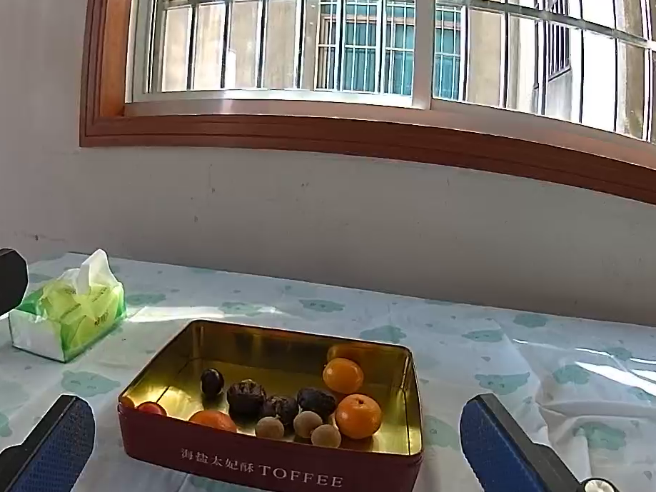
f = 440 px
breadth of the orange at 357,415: 3.9 cm
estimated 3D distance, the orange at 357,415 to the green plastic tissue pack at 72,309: 33.4 cm
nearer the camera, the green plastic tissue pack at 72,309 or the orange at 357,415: the orange
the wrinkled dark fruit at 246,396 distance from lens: 38.8 cm
